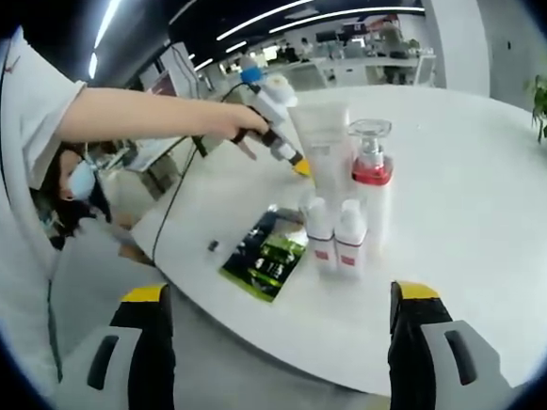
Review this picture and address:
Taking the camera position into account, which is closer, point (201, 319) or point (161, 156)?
point (201, 319)

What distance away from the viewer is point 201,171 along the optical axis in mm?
644

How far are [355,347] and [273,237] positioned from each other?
205 millimetres

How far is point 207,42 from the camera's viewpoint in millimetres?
3357

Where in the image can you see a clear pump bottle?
(370, 174)

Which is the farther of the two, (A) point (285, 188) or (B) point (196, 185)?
(B) point (196, 185)

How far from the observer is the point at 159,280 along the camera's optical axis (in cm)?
34.2

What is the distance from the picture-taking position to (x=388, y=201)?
0.18m

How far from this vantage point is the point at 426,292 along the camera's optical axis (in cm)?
7.6

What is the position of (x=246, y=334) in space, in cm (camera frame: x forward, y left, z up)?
(21.2, 3.6, -16.3)

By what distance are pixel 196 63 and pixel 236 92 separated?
2249 millimetres

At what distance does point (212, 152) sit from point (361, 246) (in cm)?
70.3

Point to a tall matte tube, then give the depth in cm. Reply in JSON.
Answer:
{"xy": [320, 150], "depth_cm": 19.4}

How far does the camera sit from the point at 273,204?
1.258ft

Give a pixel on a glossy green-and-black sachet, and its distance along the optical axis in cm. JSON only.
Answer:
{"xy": [266, 254], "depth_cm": 29.5}

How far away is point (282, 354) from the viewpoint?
0.18 metres

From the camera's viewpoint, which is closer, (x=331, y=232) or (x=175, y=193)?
(x=331, y=232)

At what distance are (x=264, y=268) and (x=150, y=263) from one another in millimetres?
293

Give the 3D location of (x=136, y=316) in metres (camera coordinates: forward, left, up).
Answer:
(0.065, 0.063, -0.051)

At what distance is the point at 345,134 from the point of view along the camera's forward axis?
16.9cm
